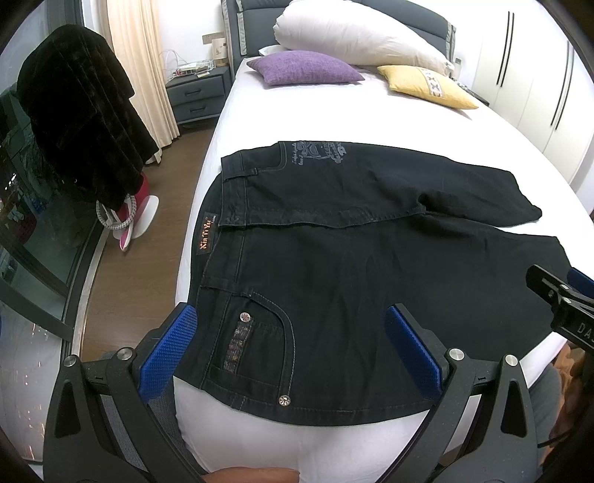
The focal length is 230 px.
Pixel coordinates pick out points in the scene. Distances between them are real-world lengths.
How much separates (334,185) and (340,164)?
0.06 m

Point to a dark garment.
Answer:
(81,111)

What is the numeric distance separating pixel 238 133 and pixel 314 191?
333 mm

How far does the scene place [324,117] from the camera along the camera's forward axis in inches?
23.96

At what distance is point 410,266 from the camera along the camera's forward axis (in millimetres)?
283

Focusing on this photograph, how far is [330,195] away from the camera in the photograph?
13.92 inches

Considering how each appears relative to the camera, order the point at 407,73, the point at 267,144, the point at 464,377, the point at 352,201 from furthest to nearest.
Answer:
the point at 407,73, the point at 267,144, the point at 352,201, the point at 464,377

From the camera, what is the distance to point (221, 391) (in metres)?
0.19

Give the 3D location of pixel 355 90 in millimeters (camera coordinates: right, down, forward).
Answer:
(265, -640, 788)

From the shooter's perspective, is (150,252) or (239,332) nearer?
(239,332)

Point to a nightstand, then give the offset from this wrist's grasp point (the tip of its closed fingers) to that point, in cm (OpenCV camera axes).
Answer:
(196,93), offset (-75.1, -119.8, 126.0)

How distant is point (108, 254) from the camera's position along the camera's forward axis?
1.01 m

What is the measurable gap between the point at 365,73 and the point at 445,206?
1.14 m

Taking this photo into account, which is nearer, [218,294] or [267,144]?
[218,294]

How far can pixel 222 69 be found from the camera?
4.540 feet

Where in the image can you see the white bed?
[334,111]

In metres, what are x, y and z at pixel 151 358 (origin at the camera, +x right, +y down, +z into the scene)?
(-0.053, 0.043, 0.065)

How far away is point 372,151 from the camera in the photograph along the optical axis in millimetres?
422

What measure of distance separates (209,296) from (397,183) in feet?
1.17

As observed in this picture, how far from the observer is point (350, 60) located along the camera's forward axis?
97.9 cm
